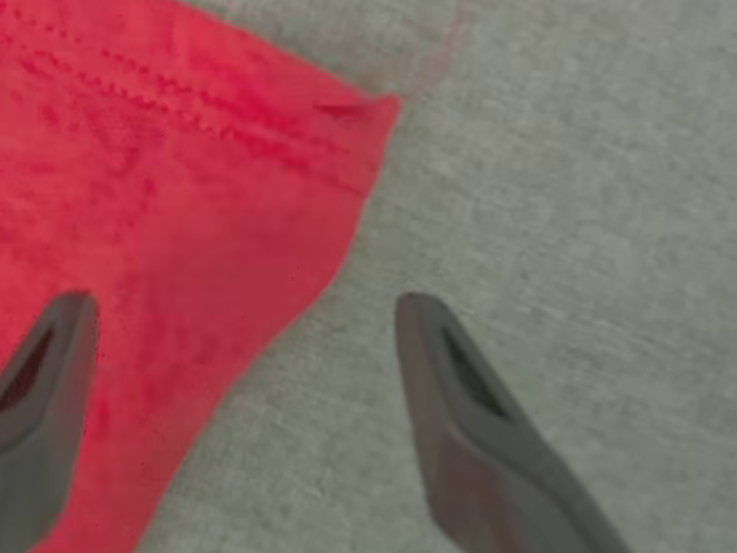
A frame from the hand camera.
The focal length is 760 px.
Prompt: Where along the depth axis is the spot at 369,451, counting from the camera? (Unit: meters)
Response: 0.155 m

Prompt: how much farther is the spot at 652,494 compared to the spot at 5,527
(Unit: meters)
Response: 0.104 m

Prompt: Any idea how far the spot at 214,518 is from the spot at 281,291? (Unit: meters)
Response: 0.047 m

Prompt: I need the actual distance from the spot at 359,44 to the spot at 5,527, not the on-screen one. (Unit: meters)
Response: 0.115 m

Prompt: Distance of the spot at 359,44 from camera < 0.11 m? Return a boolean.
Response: false

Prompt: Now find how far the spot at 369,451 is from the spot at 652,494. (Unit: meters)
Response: 0.064 m

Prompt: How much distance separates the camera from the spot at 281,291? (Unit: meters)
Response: 0.148 m

